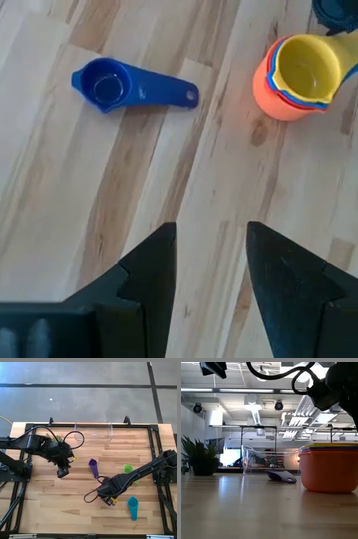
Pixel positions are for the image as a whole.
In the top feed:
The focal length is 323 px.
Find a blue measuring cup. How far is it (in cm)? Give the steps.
Pixel: (126, 89)
Opposite edges: (72, 85), (196, 85)
Size in pixels = 196 - 72 = 124 px
Real size ≈ 13.3 cm
Distance = focal length · real size / size in pixels = 323 · 13.3 / 124 = 34.6 cm
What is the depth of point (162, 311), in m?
0.08
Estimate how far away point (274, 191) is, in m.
0.37
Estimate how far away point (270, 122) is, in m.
0.38
